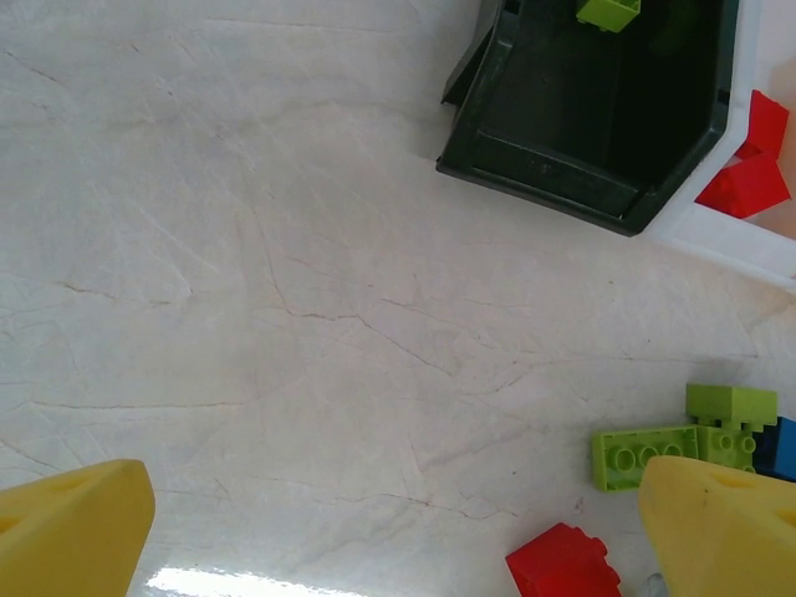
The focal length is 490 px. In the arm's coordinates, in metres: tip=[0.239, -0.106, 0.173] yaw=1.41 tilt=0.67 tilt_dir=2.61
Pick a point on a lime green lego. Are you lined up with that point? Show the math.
Lime green lego: pixel (739, 407)
Spot straight below the gripper: (305, 420)
Gap right in the picture ≈ 0.233 m
Gap up in the picture ≈ 0.002 m
Picture right, in the arm's axes = (cos(yaw), sin(yaw)) = (cos(1.41), sin(1.41)) = (0.160, 0.987)
Picture up, in the arm's axes = (-sin(yaw), cos(yaw)) = (-0.987, 0.160)
Move = gap right × picture right + gap up × picture up = 0.233 × (0.160, 0.987) + 0.002 × (-0.987, 0.160) = (0.035, 0.230) m
Goal = tip + move = (0.239, -0.106) + (0.035, 0.230) = (0.274, 0.124) m
Distance to move = √(0.035² + 0.230²) = 0.233 m
Lined up (within 0.02 m)? 0.233 ≥ 0.02, so no
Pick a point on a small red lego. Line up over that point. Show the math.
Small red lego: pixel (766, 117)
Spot straight below the gripper: (305, 420)
Gap right in the picture ≈ 0.292 m
Gap up in the picture ≈ 0.187 m
Picture right, in the arm's axes = (cos(yaw), sin(yaw)) = (cos(1.41), sin(1.41)) = (0.160, 0.987)
Picture up, in the arm's axes = (-sin(yaw), cos(yaw)) = (-0.987, 0.160)
Move = gap right × picture right + gap up × picture up = 0.292 × (0.160, 0.987) + 0.187 × (-0.987, 0.160) = (-0.138, 0.318) m
Goal = tip + move = (0.239, -0.106) + (-0.138, 0.318) = (0.101, 0.212) m
Distance to move = √((-0.138)² + 0.318²) = 0.347 m
Already lined up (within 0.02 m)? 0.347 ≥ 0.02, so no
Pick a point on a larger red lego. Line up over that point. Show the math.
Larger red lego: pixel (562, 565)
Spot straight below the gripper: (305, 420)
Gap right in the picture ≈ 0.121 m
Gap up in the picture ≈ -0.070 m
Picture right, in the arm's axes = (cos(yaw), sin(yaw)) = (cos(1.41), sin(1.41)) = (0.160, 0.987)
Picture up, in the arm's axes = (-sin(yaw), cos(yaw)) = (-0.987, 0.160)
Move = gap right × picture right + gap up × picture up = 0.121 × (0.160, 0.987) + (-0.070) × (-0.987, 0.160) = (0.088, 0.108) m
Goal = tip + move = (0.239, -0.106) + (0.088, 0.108) = (0.327, 0.002) m
Distance to move = √(0.088² + 0.108²) = 0.139 m
Already lined up (within 0.02 m)? 0.139 ≥ 0.02, so no
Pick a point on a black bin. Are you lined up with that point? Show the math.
Black bin: pixel (585, 121)
Spot straight below the gripper: (305, 420)
Gap right in the picture ≈ 0.166 m
Gap up in the picture ≈ 0.176 m
Picture right, in the arm's axes = (cos(yaw), sin(yaw)) = (cos(1.41), sin(1.41)) = (0.160, 0.987)
Picture up, in the arm's axes = (-sin(yaw), cos(yaw)) = (-0.987, 0.160)
Move = gap right × picture right + gap up × picture up = 0.166 × (0.160, 0.987) + 0.176 × (-0.987, 0.160) = (-0.147, 0.192) m
Goal = tip + move = (0.239, -0.106) + (-0.147, 0.192) = (0.092, 0.086) m
Distance to move = √((-0.147)² + 0.192²) = 0.242 m
Lined up (within 0.02 m)? 0.242 ≥ 0.02, so no
